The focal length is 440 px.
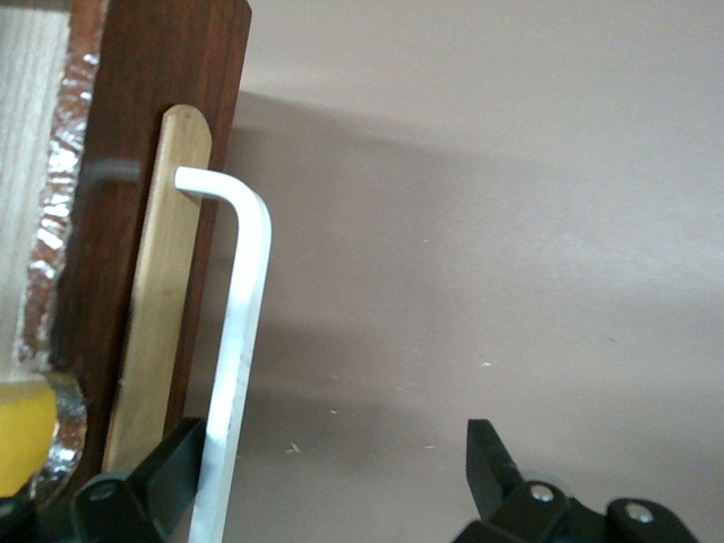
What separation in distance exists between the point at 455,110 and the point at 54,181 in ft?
0.772

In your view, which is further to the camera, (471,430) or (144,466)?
(471,430)

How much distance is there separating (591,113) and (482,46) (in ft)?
0.267

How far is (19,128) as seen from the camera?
17.9 centimetres

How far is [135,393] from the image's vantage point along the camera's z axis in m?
0.143

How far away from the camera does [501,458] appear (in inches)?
4.84

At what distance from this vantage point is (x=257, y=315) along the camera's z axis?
145mm

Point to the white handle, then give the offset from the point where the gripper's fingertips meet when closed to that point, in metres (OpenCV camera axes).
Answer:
[243,328], offset (-0.029, -0.046, -0.024)

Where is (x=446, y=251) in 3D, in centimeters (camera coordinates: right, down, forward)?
(5.2, -1.6, 28.1)

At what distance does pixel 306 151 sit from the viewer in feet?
0.972

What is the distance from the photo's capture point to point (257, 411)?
0.294 metres

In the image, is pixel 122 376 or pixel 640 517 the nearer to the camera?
pixel 640 517

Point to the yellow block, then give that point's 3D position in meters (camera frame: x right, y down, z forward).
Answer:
(24, 436), at (-0.107, 0.050, 0.136)

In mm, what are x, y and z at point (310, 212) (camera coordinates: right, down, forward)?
(-37, -43, 294)

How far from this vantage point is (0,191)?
181mm

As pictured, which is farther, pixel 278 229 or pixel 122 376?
pixel 278 229

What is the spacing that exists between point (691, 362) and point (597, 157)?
0.444 feet

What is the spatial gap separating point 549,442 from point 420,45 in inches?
10.51

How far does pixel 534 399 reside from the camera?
27.0 centimetres
